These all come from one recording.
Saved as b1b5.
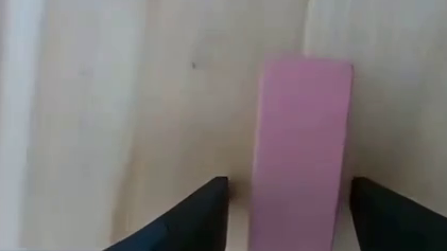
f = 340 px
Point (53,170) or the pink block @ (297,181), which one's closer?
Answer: The pink block @ (297,181).
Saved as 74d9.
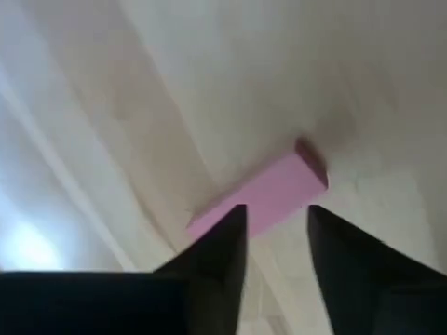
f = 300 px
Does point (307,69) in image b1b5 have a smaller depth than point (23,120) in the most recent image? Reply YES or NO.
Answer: YES.
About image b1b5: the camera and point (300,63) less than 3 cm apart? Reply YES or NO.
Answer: NO.
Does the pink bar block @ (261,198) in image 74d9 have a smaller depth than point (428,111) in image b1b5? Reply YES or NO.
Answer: NO.
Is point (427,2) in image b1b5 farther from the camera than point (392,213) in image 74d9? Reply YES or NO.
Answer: NO.
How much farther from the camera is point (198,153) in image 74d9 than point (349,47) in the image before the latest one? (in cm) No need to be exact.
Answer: 5 cm.
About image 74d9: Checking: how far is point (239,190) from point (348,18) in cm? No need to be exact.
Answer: Approx. 9 cm.
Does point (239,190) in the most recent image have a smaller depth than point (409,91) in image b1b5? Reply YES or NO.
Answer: NO.
